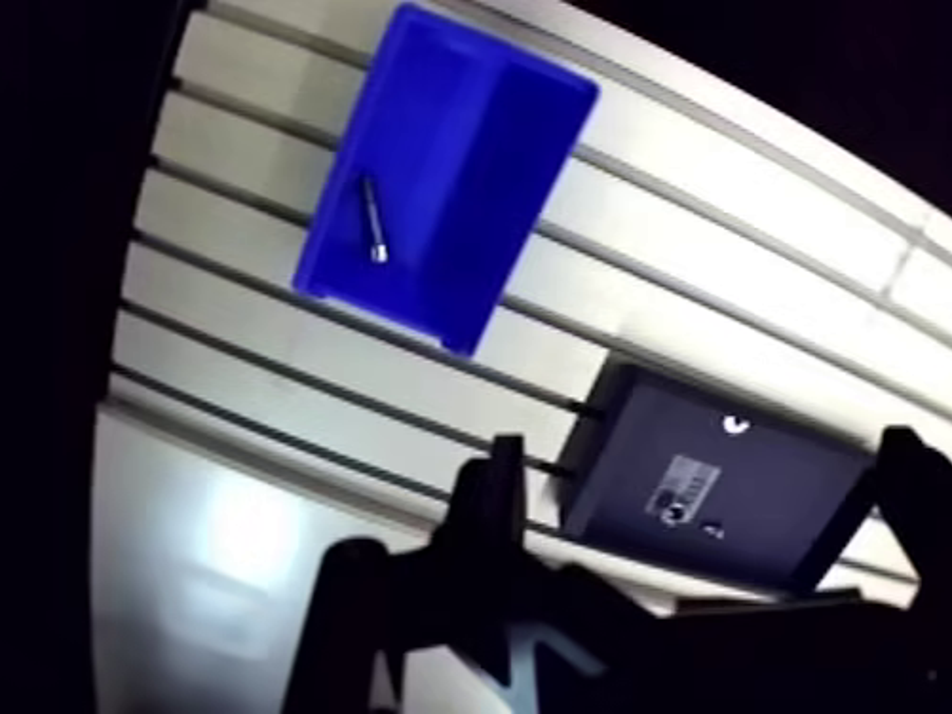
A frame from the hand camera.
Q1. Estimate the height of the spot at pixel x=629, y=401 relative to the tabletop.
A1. Its height is 2.7 cm.

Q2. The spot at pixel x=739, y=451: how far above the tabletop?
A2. Its height is 0.0 cm.

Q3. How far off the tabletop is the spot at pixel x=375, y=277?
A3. It's 1.6 cm up.

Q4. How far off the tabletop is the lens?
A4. It's 41.5 cm up.

